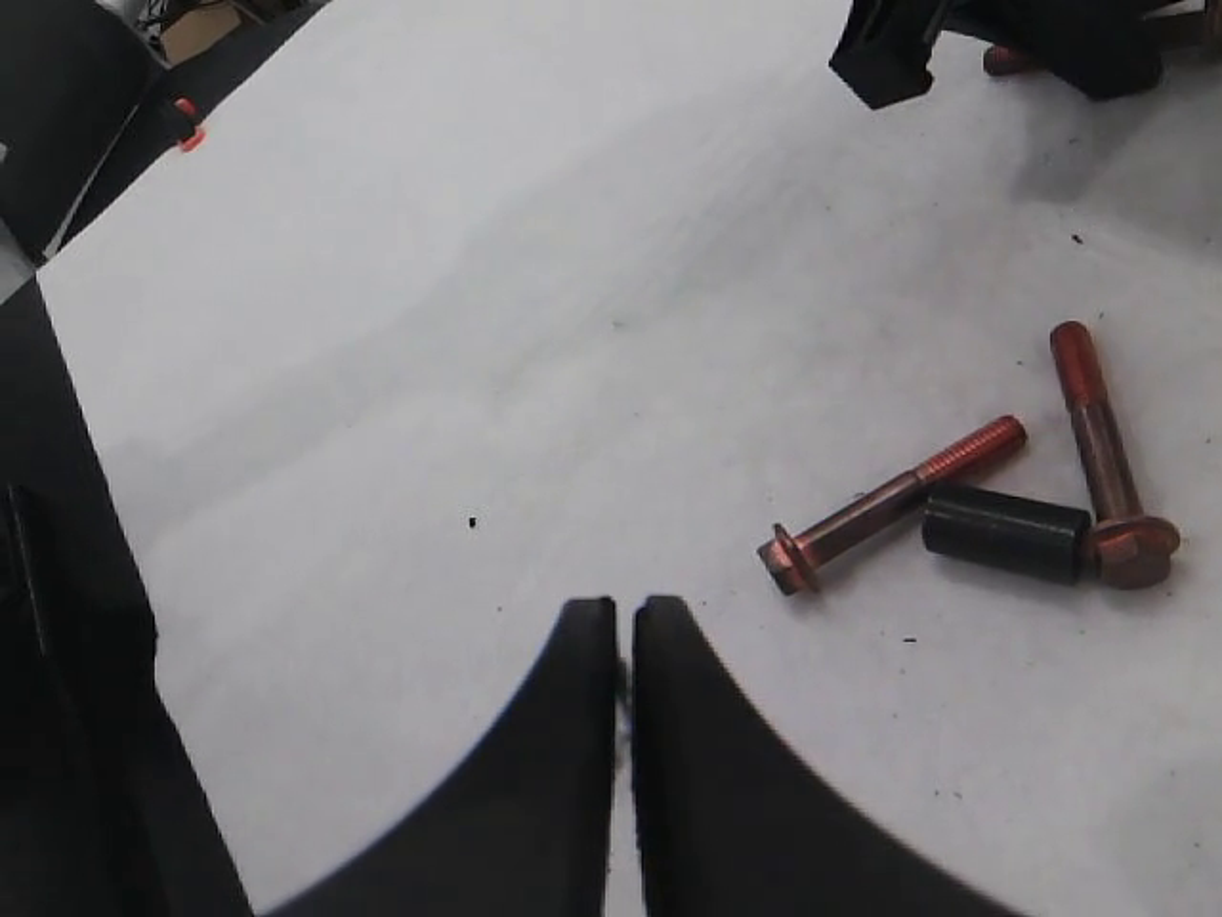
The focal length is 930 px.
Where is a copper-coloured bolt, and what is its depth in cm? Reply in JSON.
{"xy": [791, 558], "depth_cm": 23.5}
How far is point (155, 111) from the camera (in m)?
1.370
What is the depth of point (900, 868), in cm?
6.6
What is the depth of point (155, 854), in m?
0.291
